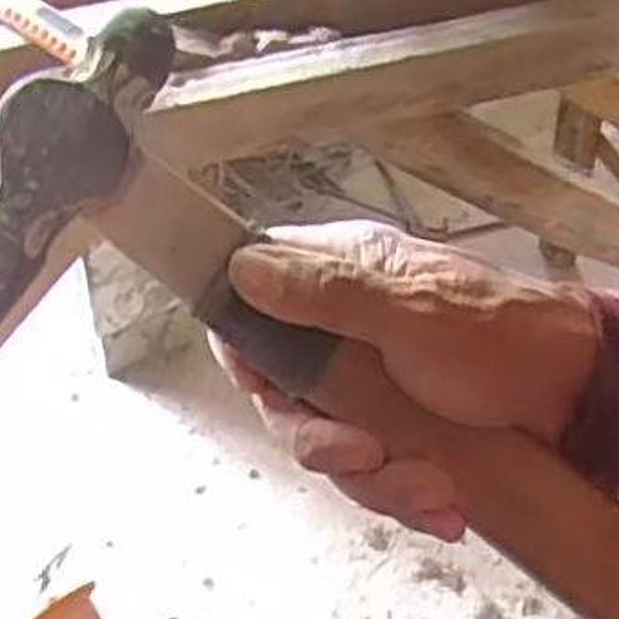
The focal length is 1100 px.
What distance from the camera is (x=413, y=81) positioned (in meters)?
0.76

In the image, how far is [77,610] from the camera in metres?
1.17

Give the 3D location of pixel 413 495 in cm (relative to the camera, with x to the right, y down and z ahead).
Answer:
(3.2, 5.7, 34.3)

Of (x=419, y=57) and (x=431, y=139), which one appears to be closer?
(x=419, y=57)

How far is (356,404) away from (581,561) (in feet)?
0.30

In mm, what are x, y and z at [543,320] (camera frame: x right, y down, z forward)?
(69, 3, 330)

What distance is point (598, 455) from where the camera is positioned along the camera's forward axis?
368mm

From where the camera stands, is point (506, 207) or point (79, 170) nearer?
point (79, 170)

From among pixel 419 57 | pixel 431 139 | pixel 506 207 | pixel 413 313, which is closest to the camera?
pixel 413 313

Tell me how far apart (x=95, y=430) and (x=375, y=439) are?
117.0 centimetres

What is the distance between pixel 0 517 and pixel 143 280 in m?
0.36

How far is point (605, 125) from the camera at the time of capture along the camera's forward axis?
1398 mm

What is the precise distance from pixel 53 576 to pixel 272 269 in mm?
1098

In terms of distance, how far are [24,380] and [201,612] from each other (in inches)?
14.66

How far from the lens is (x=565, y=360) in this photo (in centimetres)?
33.7

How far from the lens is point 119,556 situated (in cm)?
141.8

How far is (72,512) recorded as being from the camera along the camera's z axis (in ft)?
4.75

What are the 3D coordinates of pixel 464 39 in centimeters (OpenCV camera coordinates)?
(11.0, -19.2, 77.2)

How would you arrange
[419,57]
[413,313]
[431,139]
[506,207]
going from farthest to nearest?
[506,207], [431,139], [419,57], [413,313]

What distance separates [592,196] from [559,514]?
637 millimetres

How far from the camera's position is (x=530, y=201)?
925 millimetres

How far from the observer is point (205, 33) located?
759mm
